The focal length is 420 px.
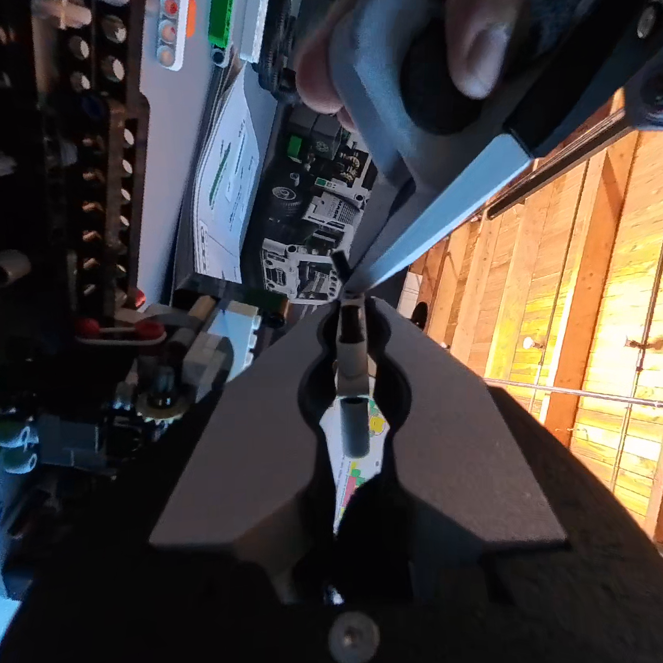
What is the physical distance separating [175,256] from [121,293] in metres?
0.110

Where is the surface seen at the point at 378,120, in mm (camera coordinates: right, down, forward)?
(14, -63, 128)

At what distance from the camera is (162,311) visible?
0.144m

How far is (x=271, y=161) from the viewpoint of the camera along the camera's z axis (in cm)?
47.7

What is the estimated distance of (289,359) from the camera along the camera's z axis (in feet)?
0.344

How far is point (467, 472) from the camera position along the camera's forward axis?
7.2 centimetres

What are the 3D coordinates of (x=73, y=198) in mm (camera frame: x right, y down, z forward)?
(-65, -33, 114)

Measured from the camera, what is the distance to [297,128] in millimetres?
474

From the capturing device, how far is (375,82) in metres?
0.110

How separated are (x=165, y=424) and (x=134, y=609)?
0.066 m

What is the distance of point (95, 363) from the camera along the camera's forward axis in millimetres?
116

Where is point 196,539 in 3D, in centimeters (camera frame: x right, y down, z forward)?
(-2.0, 3.2, 6.5)

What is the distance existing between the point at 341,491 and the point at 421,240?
0.417 meters

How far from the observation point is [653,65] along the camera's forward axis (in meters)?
0.164

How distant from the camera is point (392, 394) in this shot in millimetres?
101
